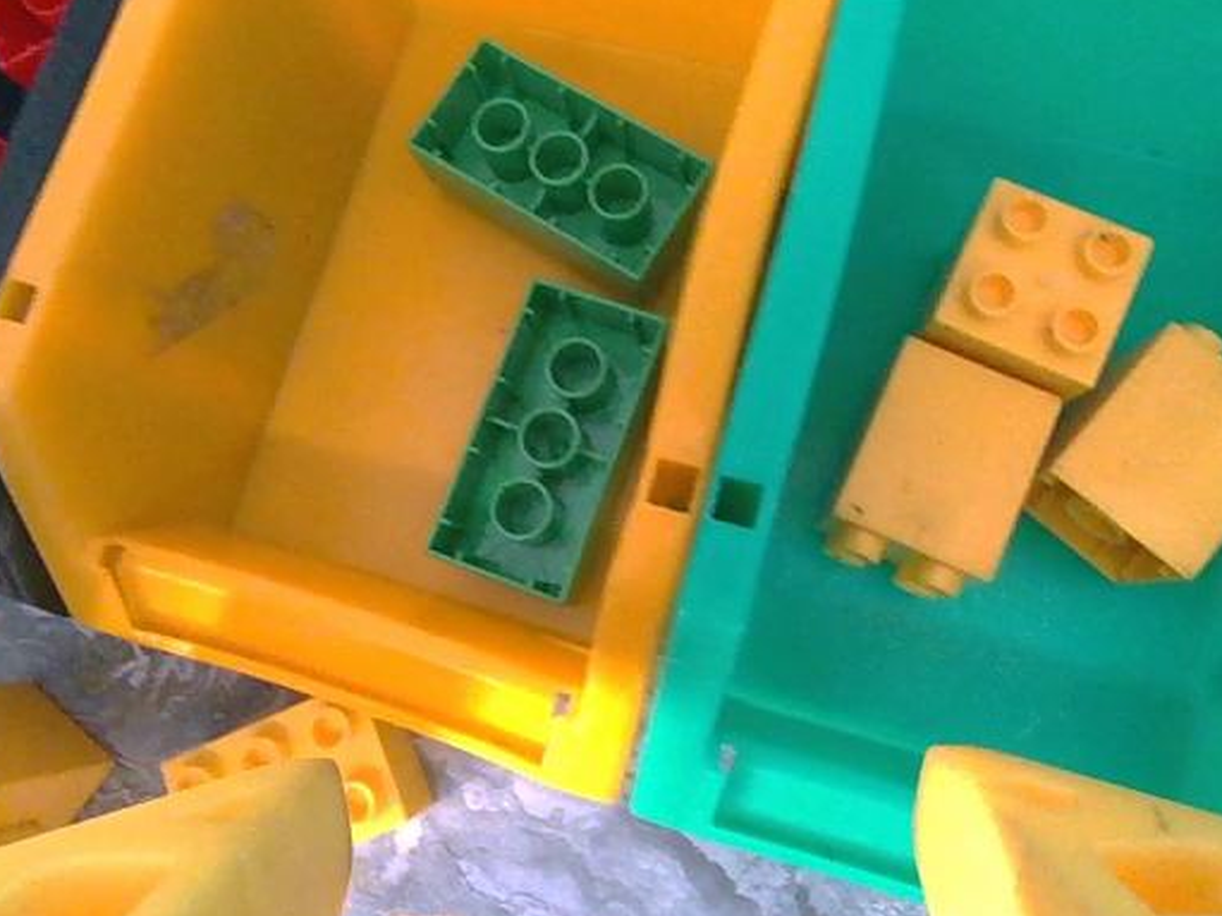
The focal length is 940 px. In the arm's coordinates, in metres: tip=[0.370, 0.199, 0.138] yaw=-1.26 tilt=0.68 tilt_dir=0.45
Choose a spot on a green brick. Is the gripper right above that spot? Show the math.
Green brick: at (579, 362)
Where the gripper would land: (676, 746)
Offset right in the image ≈ -0.021 m
Offset up in the image ≈ 0.078 m
Image right, in the arm's axes = (cos(yaw), sin(yaw)) = (cos(-1.26), sin(-1.26)) = (0.306, -0.952)
Image up, in the arm's axes = (-sin(yaw), cos(yaw)) = (0.952, 0.306)
Move = offset right × image right + offset up × image up = -0.021 × (0.306, -0.952) + 0.078 × (0.952, 0.306) = (0.068, 0.044) m
Goal = tip + move = (0.370, 0.199) + (0.068, 0.044) = (0.438, 0.243) m
Distance to move = √(0.068² + 0.044²) = 0.081 m
Lined up (within 0.02 m)? 0.081 ≥ 0.02, so no
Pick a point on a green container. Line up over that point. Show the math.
Green container: at (1149, 49)
Where the gripper would land: (676, 746)
Offset right in the image ≈ 0.095 m
Offset up in the image ≈ 0.127 m
Image right, in the arm's axes = (cos(yaw), sin(yaw)) = (cos(-1.26), sin(-1.26)) = (0.306, -0.952)
Image up, in the arm's axes = (-sin(yaw), cos(yaw)) = (0.952, 0.306)
Move = offset right × image right + offset up × image up = 0.095 × (0.306, -0.952) + 0.127 × (0.952, 0.306) = (0.150, -0.052) m
Goal = tip + move = (0.370, 0.199) + (0.150, -0.052) = (0.520, 0.147) m
Distance to move = √(0.150² + (-0.052)²) = 0.159 m
Lined up to begin with (within 0.02 m)? 0.159 ≥ 0.02, so no
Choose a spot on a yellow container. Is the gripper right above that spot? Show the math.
Yellow container: at (240, 350)
Where the gripper would land: (676, 746)
Offset right in the image ≈ -0.096 m
Offset up in the image ≈ 0.083 m
Image right, in the arm's axes = (cos(yaw), sin(yaw)) = (cos(-1.26), sin(-1.26)) = (0.306, -0.952)
Image up, in the arm's axes = (-sin(yaw), cos(yaw)) = (0.952, 0.306)
Move = offset right × image right + offset up × image up = -0.096 × (0.306, -0.952) + 0.083 × (0.952, 0.306) = (0.050, 0.117) m
Goal = tip + move = (0.370, 0.199) + (0.050, 0.117) = (0.420, 0.316) m
Distance to move = √(0.050² + 0.117²) = 0.127 m
Lined up (within 0.02 m)? 0.127 ≥ 0.02, so no
